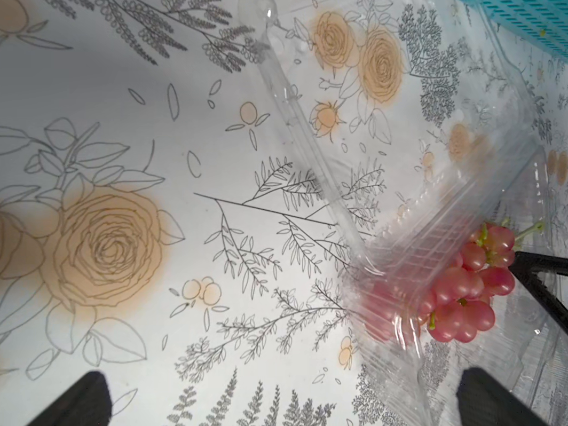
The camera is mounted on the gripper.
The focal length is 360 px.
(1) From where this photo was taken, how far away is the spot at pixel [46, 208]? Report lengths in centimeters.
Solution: approx. 11.9 centimeters
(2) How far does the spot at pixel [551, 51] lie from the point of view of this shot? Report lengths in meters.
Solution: approx. 0.343 meters
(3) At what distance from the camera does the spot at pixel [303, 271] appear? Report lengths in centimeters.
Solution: approx. 19.6 centimeters
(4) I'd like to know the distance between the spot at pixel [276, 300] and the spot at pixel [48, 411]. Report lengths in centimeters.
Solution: approx. 11.8 centimeters
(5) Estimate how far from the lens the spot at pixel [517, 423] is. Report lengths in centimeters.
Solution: approx. 7.2 centimeters
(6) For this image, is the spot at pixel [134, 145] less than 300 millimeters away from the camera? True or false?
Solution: true
